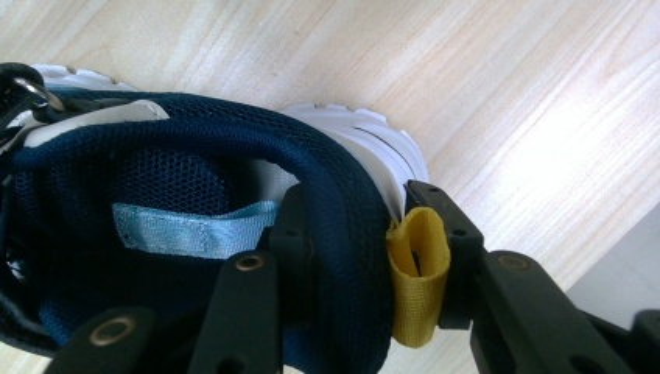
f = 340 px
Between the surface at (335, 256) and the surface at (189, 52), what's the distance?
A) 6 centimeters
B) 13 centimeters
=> B)
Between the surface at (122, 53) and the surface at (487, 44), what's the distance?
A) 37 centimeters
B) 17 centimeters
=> B)
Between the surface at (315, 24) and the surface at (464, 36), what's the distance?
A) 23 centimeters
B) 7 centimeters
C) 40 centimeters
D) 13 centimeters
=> B)
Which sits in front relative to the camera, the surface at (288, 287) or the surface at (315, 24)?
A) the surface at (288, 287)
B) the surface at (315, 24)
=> A)
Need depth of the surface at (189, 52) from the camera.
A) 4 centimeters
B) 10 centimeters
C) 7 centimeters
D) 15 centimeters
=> D)
